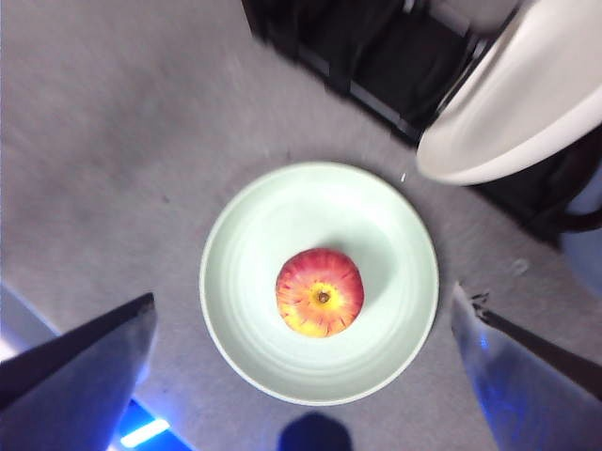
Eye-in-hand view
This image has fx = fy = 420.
1. Which has the narrower real-world width, the apple or the cream-white plate seen at (306,206)?
apple
2. To get to the apple, what vertical direction in the photo does the cream-white plate seen at (306,206) need to move in?
down
